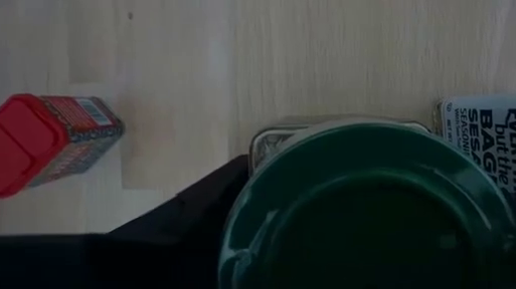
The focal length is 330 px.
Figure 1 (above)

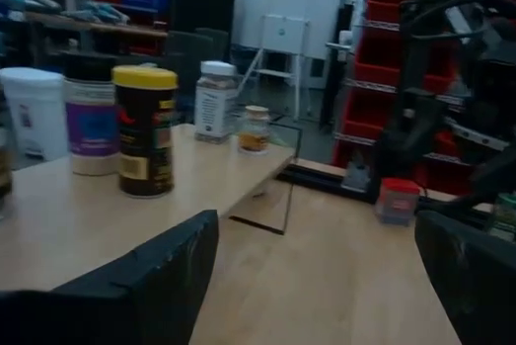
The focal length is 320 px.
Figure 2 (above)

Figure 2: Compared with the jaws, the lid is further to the left in the image.
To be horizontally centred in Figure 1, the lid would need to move right.
